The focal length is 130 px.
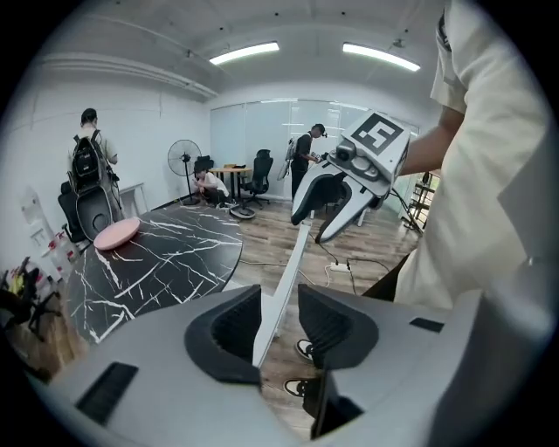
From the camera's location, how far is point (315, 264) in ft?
4.400

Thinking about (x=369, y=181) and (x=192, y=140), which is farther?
(x=192, y=140)

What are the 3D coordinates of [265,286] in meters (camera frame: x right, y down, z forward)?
(-0.133, 0.558, 1.065)

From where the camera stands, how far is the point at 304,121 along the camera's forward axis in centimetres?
236.7

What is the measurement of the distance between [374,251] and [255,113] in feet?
11.563

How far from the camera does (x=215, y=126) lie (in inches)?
106.97

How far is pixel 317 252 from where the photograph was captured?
151.6 cm

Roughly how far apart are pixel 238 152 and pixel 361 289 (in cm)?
348.6

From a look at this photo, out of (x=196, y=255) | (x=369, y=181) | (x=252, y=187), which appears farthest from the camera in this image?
(x=252, y=187)

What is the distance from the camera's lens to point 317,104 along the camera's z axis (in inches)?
84.50

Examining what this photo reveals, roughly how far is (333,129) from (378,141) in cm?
303.0

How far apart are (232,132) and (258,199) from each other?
1811mm

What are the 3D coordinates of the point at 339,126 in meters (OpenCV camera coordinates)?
(1.228, -2.016, 2.255)

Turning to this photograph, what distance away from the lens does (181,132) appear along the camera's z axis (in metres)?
2.183

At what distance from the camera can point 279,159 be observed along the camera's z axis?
2.814m

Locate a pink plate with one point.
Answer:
(117, 234)

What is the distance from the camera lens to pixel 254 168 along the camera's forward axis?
221.1cm
